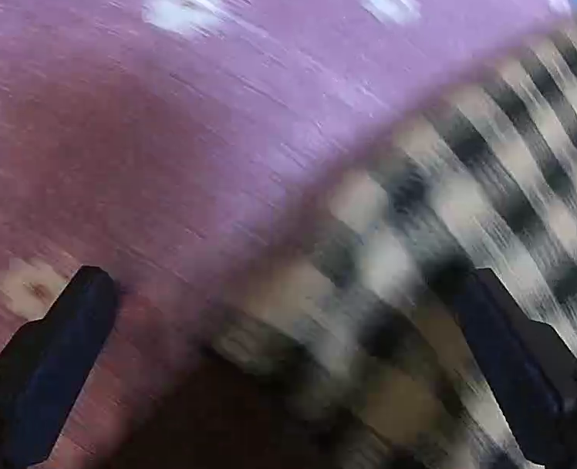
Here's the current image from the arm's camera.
Q1. Who is nearer to the camera, the spot at (419, 386) or the spot at (22, 0)? Tell me briefly.
A1. The spot at (419, 386), I think.

Q2. Camera-wise, the spot at (180, 348) or the spot at (560, 11), which is closer? Tell me briefly.
A2. Looks like the spot at (180, 348).

Q3. Is it more than 0.2 m from the camera to the spot at (248, 259)?
A3. No.

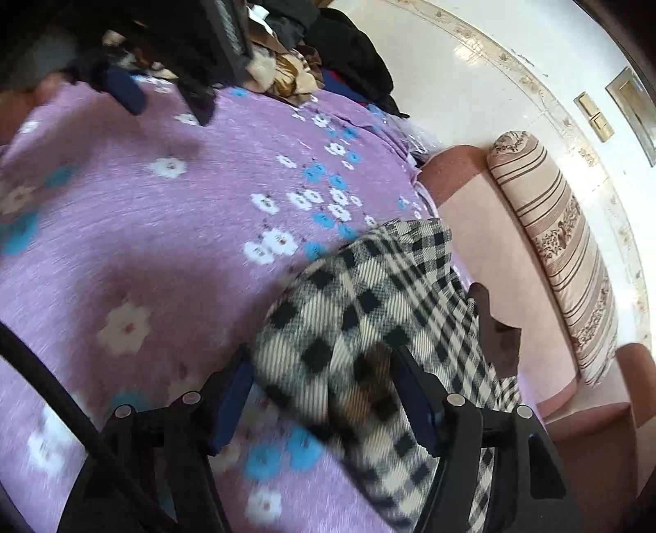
Q4. Who is nearer to the camera, the spot at (257, 348) or the spot at (320, 176)? Tell me briefly.
A4. The spot at (257, 348), I think.

Q5. Camera-wise, the spot at (126, 198) or the spot at (362, 99), which is closer? Tell me briefly.
A5. Looks like the spot at (126, 198).

Q6. Is it more than 0.9 m from the camera to the spot at (527, 288)?
A6. No.

